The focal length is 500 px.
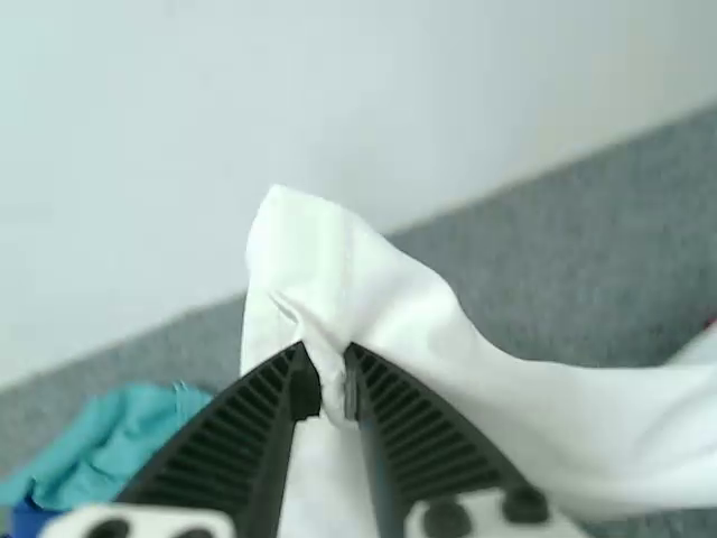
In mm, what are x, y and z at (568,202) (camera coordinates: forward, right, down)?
(569, 236, -77)

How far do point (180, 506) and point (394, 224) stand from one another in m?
0.54

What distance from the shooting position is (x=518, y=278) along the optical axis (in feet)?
1.67

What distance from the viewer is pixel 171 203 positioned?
506 millimetres

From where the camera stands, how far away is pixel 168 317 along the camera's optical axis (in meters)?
0.57

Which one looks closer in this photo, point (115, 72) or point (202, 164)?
point (115, 72)

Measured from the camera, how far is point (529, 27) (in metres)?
0.51

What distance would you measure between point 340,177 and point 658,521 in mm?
409

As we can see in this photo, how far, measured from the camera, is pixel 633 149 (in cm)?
60.9

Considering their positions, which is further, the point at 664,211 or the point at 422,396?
the point at 664,211

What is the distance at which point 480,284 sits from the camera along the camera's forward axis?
516 millimetres

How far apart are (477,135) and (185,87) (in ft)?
1.03

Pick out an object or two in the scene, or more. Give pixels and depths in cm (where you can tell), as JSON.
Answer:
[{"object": "pale wall", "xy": [225, 89], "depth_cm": 45.4}, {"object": "teal shirt", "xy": [100, 447], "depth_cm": 41.7}, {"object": "grey counter", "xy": [595, 212], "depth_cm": 55.1}, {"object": "white shirt", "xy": [370, 303]}]

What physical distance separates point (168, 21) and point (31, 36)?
0.10 metres

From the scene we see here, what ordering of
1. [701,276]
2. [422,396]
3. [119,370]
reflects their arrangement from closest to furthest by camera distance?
[422,396] → [701,276] → [119,370]

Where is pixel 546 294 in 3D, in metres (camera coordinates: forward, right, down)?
(0.491, 0.182, 0.023)

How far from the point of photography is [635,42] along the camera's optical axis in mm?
563

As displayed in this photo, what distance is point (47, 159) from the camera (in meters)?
0.44
